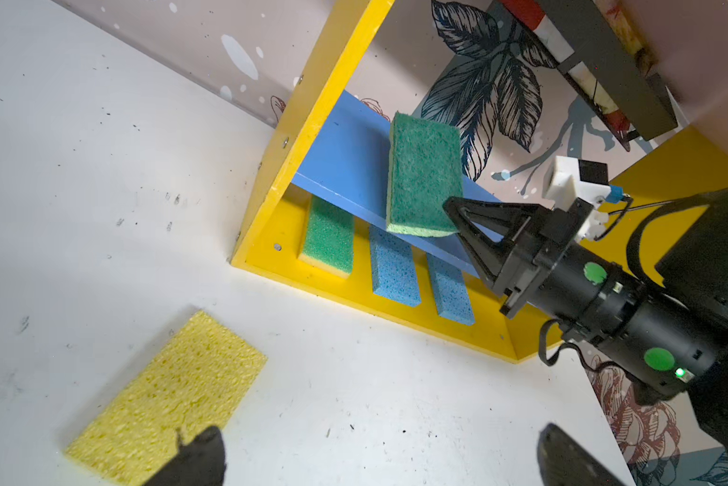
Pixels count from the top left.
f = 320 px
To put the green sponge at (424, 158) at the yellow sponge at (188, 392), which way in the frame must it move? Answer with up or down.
Down.
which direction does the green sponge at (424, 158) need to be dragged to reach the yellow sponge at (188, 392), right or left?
Left.
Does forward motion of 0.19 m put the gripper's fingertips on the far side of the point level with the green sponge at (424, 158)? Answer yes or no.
No.
